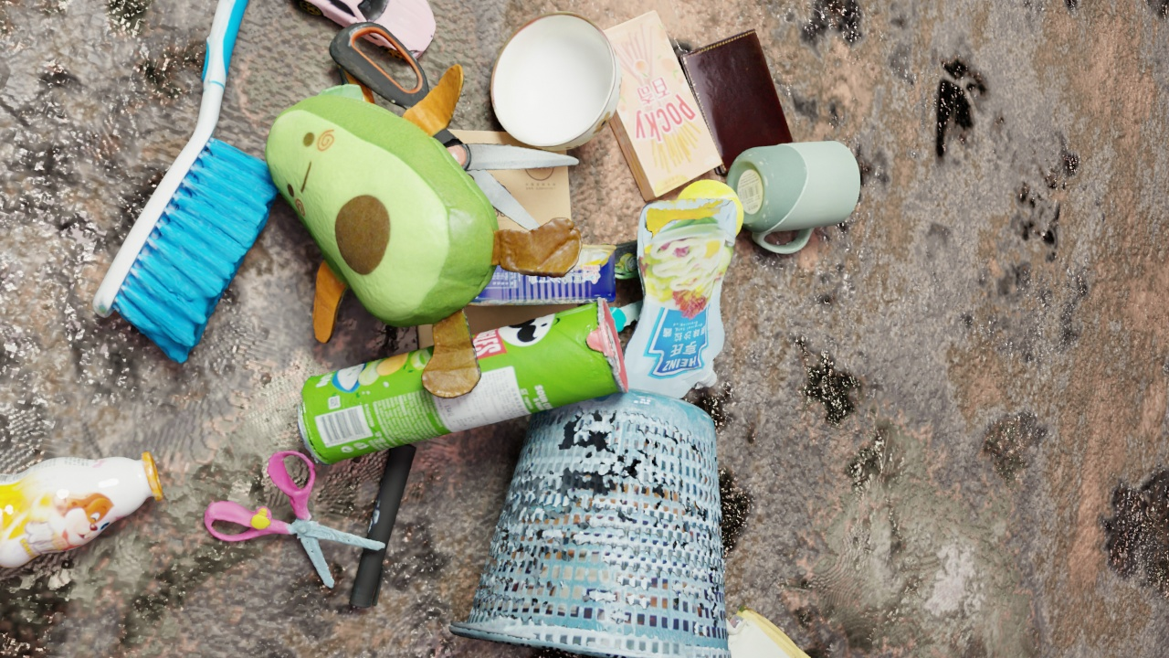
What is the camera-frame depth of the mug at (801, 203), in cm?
82.0
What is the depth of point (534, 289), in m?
0.669
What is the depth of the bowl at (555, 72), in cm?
71.6
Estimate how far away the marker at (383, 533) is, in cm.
67.1
